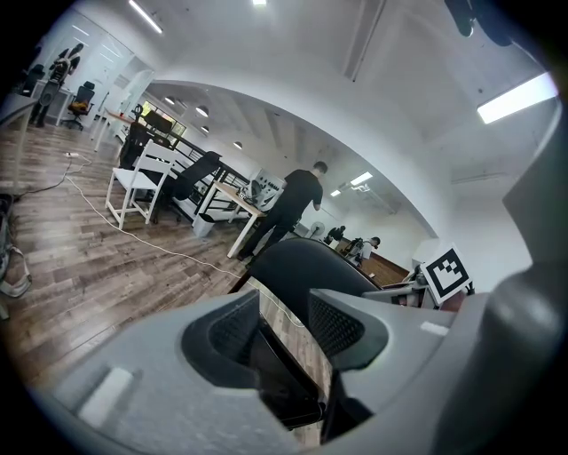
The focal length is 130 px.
### How far does the point at (x=275, y=101) lie from the point of view of this shot (m)? Leave out the unit.
1.62

### Depth estimate for the point at (x=345, y=122), please. (in m) Leave out the unit.
1.54

### Please determine how far apart the point at (x=345, y=122) and the point at (x=193, y=264) are. (in m) Leave out the unit.
2.65

### If you stretched a string from the point at (x=361, y=182) straight to the point at (x=220, y=218), how long would it be (m)? Leave out the unit.
3.89

### Compare the depth of the point at (x=361, y=182) and the point at (x=240, y=273); which is closer to the camera?
point at (x=240, y=273)

### Measure how much further back the point at (x=220, y=218) is relative to the point at (x=193, y=264). (in m) Leave out the unit.
1.35

### What's the camera's distance to the point at (x=303, y=241) (m)? Leave out the unit.
0.34

